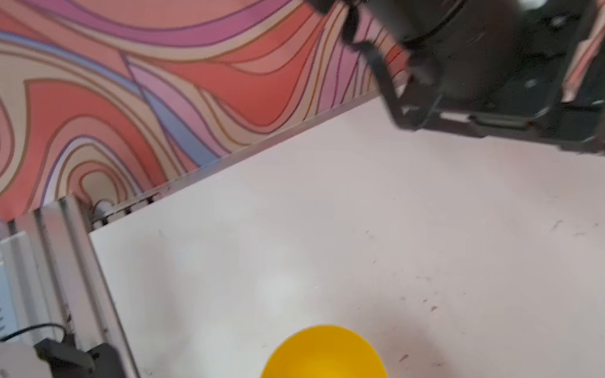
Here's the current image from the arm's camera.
From where this photo was taken, how far away is point (164, 224)?
Its depth is about 512 mm.
Depth reading at point (91, 325)?
The camera is 438 mm from point (91, 325).
how far point (328, 292) from point (422, 240)
roughly 131 mm
Along the viewing direction, how far away is point (528, 25)?
I'd estimate 209 mm.
Which has the lower depth value, point (490, 354) or point (144, 32)?
point (490, 354)
